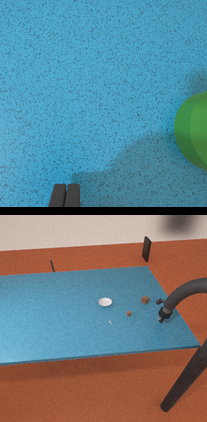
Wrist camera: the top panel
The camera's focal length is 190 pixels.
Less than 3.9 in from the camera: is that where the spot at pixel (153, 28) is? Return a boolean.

False

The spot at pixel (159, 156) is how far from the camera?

About 156 mm

